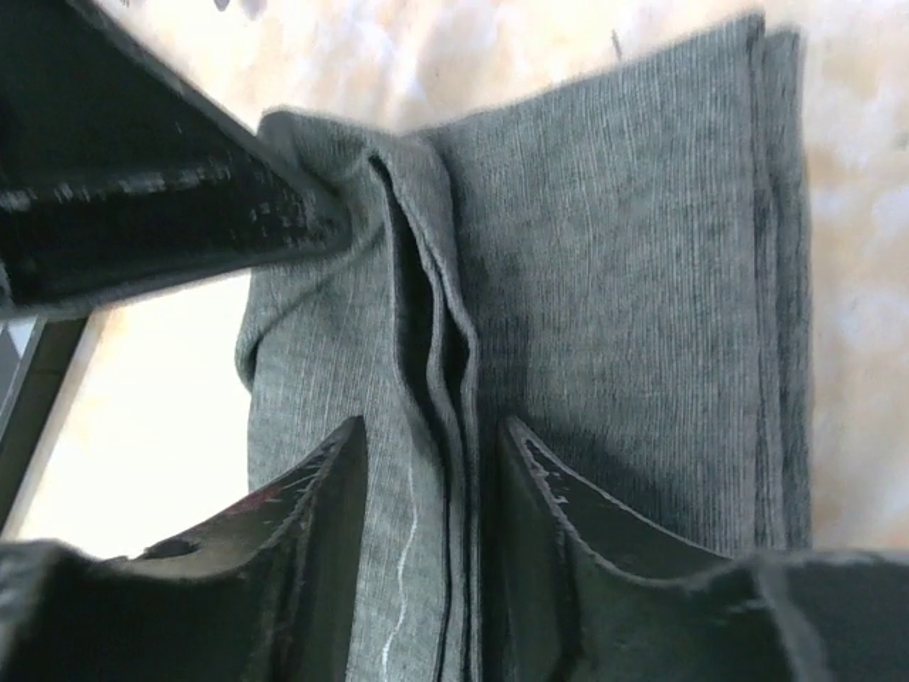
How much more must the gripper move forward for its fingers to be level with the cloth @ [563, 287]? Something like 0.018 meters.
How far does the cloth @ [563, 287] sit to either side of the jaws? My estimate is 0.029 meters right.
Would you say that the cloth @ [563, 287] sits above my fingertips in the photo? Yes.
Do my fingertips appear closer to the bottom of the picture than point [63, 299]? Yes.
